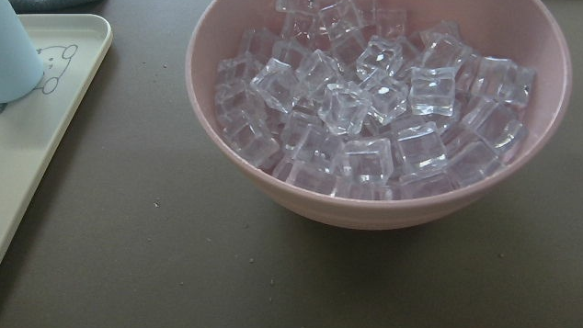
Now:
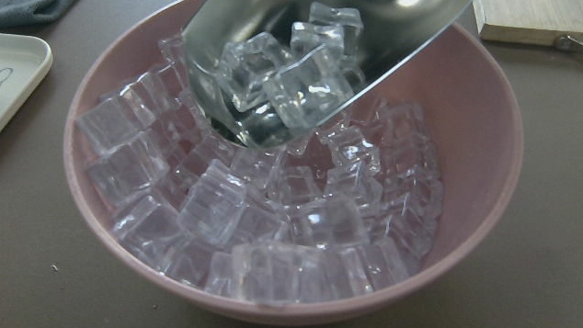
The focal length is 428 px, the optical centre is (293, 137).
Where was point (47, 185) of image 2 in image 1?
[133, 140]
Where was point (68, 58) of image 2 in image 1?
[124, 31]
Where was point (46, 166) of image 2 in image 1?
[129, 125]
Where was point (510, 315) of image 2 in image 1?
[543, 208]
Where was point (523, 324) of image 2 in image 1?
[554, 214]
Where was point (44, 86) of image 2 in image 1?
[109, 58]
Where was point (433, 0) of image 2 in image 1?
moved
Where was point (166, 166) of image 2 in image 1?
moved
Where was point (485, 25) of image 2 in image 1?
out of view
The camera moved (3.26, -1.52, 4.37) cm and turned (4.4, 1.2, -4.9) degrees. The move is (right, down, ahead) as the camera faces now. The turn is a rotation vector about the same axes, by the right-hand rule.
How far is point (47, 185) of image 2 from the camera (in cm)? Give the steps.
In image 1: (133, 140)
Lens distortion: small
Without the rotation = (133, 140) rotated by (-4.4, -1.2, 4.9) degrees = (121, 159)
Parallax in x = 121 - 47 = 74 px
Pixels from centre = 121 - 293 = -172 px
Depth = (focal length · move right - pixels from centre · move ahead) / parallax = (428 · 3.26 - (-172) · 4.37) / 74 = (1395.28 - (-751.64)) / 74 = 2146.92 / 74 = 29.0 cm
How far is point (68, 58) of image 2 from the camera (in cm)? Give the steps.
In image 1: (124, 31)
Lens distortion: small
Without the rotation = (124, 31) rotated by (-4.4, -1.2, 4.9) degrees = (125, 50)
Parallax in x = 125 - 68 = 57 px
Pixels from centre = 125 - 293 = -168 px
Depth = (focal length · move right - pixels from centre · move ahead) / parallax = (428 · 3.26 - (-168) · 4.37) / 57 = (1395.28 - (-734.16)) / 57 = 2129.44 / 57 = 37.4 cm
